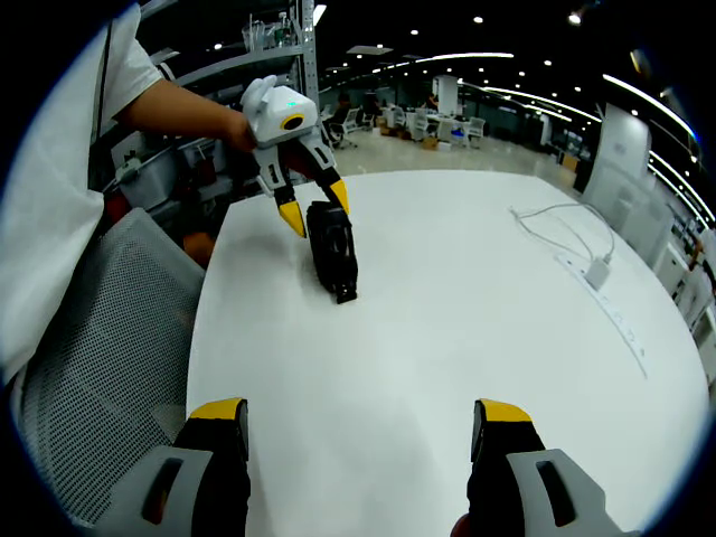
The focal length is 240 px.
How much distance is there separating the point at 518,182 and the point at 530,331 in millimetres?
651

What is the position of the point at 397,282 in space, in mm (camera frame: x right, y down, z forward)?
(45, -3, 282)

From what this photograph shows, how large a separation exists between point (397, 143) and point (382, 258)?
407.1 centimetres

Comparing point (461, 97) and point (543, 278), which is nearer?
point (543, 278)

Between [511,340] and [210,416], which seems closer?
[210,416]

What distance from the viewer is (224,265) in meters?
0.32

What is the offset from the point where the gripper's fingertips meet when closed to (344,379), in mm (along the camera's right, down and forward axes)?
(-18, 22, 71)

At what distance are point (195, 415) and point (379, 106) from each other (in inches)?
217.00

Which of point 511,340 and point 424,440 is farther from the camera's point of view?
point 511,340

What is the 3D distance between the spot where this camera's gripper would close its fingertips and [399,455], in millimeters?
79

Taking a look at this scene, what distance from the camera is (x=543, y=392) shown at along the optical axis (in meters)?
0.17

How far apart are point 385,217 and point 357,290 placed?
0.18m

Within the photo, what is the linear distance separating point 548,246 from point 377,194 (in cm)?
36.8

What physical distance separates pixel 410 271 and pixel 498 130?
18.159ft

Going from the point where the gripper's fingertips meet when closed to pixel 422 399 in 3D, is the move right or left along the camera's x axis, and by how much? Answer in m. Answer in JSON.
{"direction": "right", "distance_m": 0.049}

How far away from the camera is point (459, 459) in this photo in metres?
0.14

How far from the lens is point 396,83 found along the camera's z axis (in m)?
3.65

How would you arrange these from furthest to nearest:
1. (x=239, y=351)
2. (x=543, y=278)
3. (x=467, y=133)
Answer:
(x=467, y=133) > (x=543, y=278) > (x=239, y=351)

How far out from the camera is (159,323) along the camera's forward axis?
21.1 centimetres

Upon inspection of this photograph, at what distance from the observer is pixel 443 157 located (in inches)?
116.75

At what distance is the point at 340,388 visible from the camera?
0.625 feet

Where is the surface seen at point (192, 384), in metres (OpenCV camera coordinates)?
(-0.170, 0.101, 0.182)

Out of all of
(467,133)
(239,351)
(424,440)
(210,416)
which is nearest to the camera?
(210,416)

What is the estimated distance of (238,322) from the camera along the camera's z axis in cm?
24.0

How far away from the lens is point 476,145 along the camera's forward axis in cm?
337.2

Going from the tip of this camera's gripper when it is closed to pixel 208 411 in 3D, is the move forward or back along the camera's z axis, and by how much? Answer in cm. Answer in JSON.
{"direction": "back", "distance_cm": 4.2}

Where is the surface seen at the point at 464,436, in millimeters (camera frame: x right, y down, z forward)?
(87, 126, 153)
